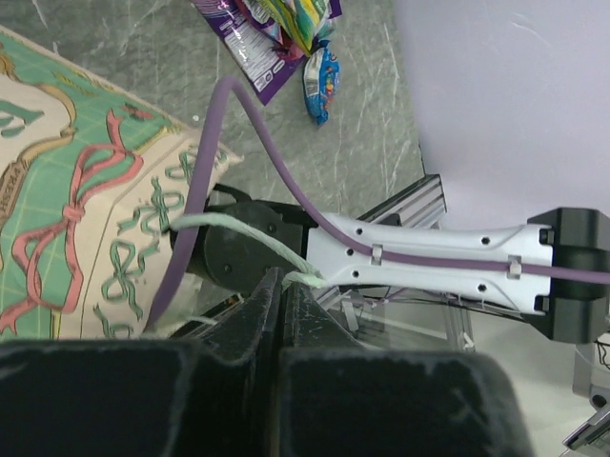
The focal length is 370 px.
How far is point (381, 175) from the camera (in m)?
0.698
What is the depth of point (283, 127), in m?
0.532
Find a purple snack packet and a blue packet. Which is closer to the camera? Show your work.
Purple snack packet: at (268, 71), depth ≈ 49.2 cm
Blue packet: at (320, 73), depth ≈ 54.2 cm
Compare the depths: 49.2 < 54.2
Answer: purple snack packet
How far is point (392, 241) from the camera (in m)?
0.284
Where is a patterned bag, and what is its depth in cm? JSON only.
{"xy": [96, 164], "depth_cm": 17.7}
